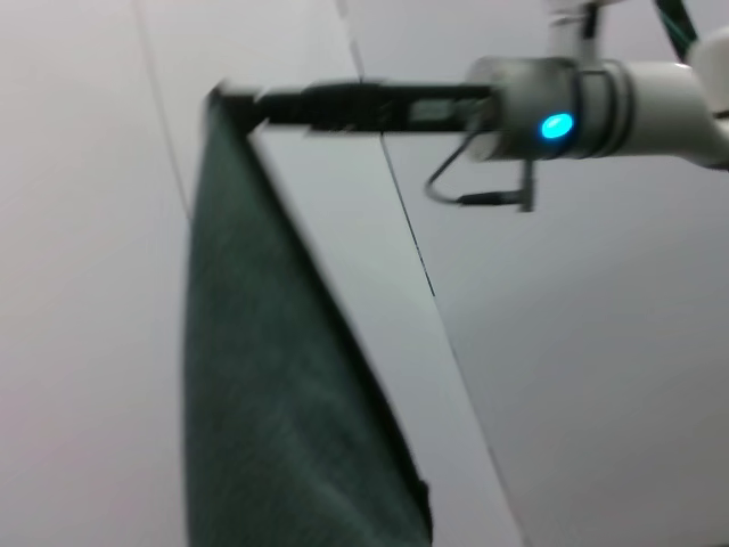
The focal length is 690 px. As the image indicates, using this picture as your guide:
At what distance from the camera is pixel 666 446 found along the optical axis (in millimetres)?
743

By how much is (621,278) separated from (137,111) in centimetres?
53.8

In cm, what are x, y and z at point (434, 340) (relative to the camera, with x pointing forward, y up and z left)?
(86.6, -7.9, -9.7)

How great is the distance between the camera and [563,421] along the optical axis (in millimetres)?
800

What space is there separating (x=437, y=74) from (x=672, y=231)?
0.36 metres

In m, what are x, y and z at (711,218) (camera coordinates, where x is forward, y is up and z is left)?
(0.732, 0.062, -0.370)

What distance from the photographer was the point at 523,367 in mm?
828

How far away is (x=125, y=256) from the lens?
59.9 cm

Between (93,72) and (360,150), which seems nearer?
(93,72)

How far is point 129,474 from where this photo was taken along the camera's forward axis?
530 mm

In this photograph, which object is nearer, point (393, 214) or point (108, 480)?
point (108, 480)

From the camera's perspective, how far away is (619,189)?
779mm

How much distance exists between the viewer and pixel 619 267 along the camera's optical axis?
2.547 feet

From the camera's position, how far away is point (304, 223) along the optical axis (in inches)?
30.76

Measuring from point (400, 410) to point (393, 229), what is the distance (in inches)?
9.68

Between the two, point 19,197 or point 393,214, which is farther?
point 393,214

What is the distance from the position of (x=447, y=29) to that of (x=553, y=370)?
463 mm
